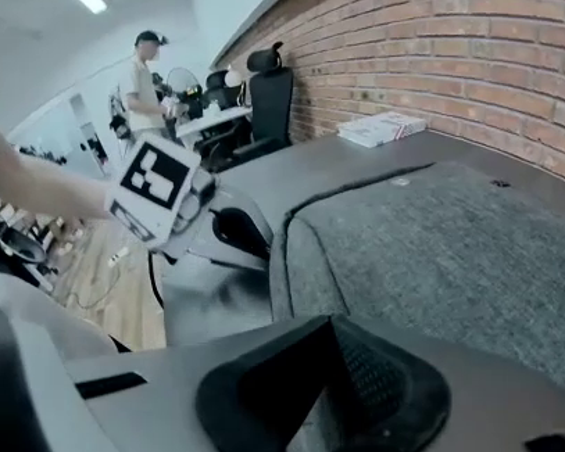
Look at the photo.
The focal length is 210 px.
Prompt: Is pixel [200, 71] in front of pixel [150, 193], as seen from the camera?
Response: no

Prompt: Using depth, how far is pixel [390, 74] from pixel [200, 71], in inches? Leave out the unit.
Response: 155.6

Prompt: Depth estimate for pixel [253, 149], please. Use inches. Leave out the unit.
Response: 41.7

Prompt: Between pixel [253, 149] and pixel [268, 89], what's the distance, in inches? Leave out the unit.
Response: 19.0

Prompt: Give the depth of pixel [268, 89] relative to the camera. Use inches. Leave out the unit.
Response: 46.9

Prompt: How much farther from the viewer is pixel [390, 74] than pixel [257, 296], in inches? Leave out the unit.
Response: 12.0

